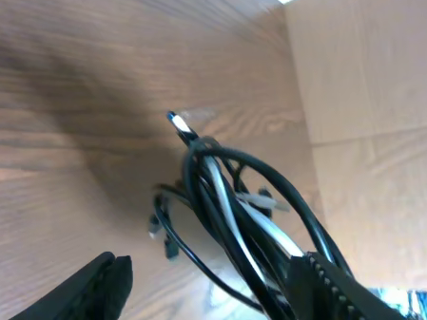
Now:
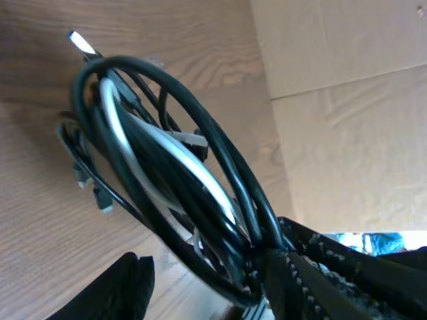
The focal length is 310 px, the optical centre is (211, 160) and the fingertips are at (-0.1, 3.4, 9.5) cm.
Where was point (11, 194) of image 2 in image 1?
[84, 231]
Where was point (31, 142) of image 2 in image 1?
[99, 186]
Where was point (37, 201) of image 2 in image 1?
[103, 239]
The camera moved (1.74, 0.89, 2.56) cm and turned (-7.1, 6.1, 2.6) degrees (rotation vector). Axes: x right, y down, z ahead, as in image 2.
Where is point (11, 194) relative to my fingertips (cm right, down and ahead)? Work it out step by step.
Same point in image 1: (84, 231)
Lens distortion: small
With the camera's turn undone = (84, 231) rotated by (7.1, -6.1, -2.6) degrees = (50, 201)
Parallax in x = 50 - 11 = 39 px
Pixels from centre = 50 - 211 = -161 px
Depth = (focal length * move right - pixels from centre * move ahead) / parallax = (310 * 1.74 - (-161) * 2.56) / 39 = (539.4 - (-412.16)) / 39 = 951.56 / 39 = 24.4 cm
Right of the camera ≈ -15.9 cm
Down from the camera ≈ 2.7 cm
Offset = (right, down, depth) - fingertips = (-15.9, 2.7, 24.4) - (-0.1, 3.4, 9.5) = (-15.8, -0.7, 14.9) cm
Between the fingers? no
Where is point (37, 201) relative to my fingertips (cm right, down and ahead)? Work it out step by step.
Same point in image 1: (103, 239)
Lens distortion: small
With the camera's turn undone = (103, 239) rotated by (7.1, -6.1, -2.6) degrees = (71, 207)
Parallax in x = 71 - 37 = 34 px
Pixels from centre = 71 - 211 = -140 px
Depth = (focal length * move right - pixels from centre * move ahead) / parallax = (310 * 1.74 - (-140) * 2.56) / 34 = (539.4 - (-358.4)) / 34 = 897.8 / 34 = 26.4 cm
Right of the camera ≈ -15.0 cm
Down from the camera ≈ 3.5 cm
Offset = (right, down, depth) - fingertips = (-15.0, 3.5, 26.4) - (-0.1, 3.4, 9.5) = (-14.9, 0.1, 16.9) cm
Between the fingers? no
